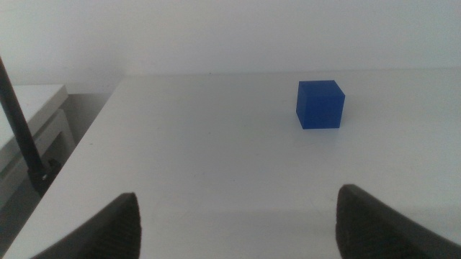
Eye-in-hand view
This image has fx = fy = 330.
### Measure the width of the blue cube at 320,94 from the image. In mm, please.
65

